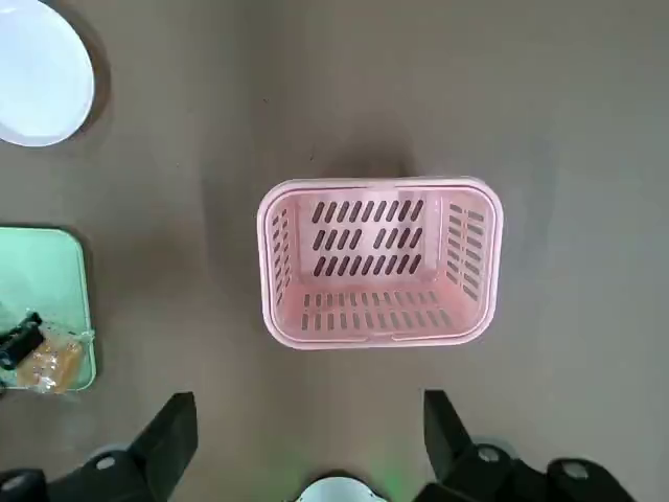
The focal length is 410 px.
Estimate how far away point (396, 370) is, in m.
0.665
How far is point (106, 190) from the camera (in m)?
0.584
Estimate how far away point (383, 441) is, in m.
0.699
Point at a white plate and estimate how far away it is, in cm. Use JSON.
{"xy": [47, 83], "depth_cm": 53.9}
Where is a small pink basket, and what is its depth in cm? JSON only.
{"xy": [372, 261], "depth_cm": 61.8}
